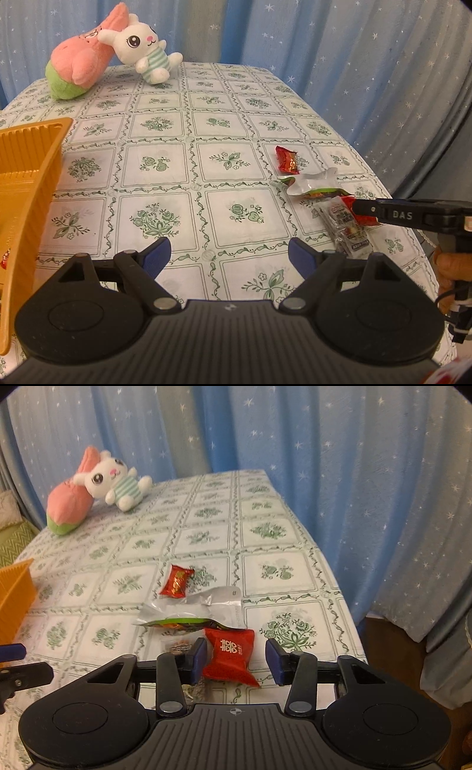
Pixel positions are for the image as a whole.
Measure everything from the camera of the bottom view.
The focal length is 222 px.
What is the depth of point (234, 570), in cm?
27.6
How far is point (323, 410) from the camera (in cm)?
43.3
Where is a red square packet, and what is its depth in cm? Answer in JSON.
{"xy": [232, 656], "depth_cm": 16.7}
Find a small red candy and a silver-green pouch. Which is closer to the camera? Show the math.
Small red candy: at (176, 582), depth ≈ 25.3 cm
Silver-green pouch: at (192, 611), depth ≈ 21.1 cm
Compare the depths: 21.1 < 25.3
Closer: silver-green pouch
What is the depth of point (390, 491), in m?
0.489
